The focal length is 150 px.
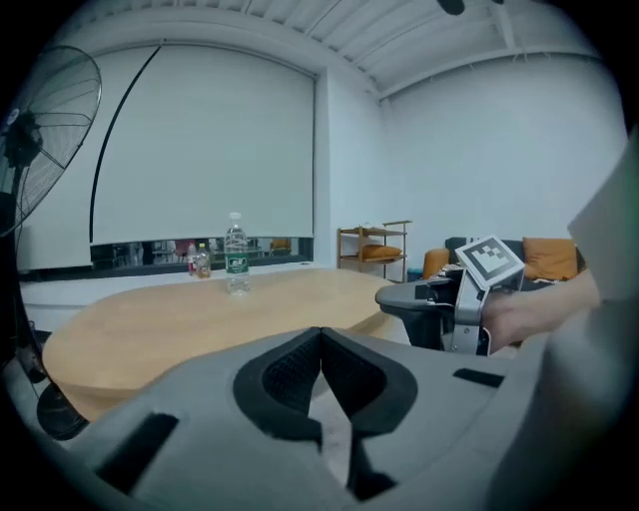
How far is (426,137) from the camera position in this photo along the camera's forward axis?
4.317ft

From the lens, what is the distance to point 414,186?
1.561 m

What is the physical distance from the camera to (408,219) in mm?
1670

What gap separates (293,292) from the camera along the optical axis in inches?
17.31

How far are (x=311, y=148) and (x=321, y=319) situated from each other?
154.5 centimetres

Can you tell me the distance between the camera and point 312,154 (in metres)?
1.298

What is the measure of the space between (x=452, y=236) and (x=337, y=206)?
1270mm

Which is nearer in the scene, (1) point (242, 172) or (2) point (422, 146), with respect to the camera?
(1) point (242, 172)

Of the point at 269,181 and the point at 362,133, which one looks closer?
the point at 269,181

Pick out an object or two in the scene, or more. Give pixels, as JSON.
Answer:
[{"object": "wooden table", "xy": [150, 320]}, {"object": "water bottle", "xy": [235, 258]}]

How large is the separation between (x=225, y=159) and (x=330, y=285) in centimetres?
115.0

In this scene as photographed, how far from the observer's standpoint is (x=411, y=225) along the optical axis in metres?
1.650

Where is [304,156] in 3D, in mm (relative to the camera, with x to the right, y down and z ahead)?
(-157, -931, 1251)

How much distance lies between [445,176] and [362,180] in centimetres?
96.0

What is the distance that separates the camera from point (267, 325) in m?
0.262

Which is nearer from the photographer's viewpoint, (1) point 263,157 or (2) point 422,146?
(1) point 263,157

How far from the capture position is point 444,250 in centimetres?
116.4

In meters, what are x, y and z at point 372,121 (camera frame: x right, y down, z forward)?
(0.667, -1.734, 1.499)
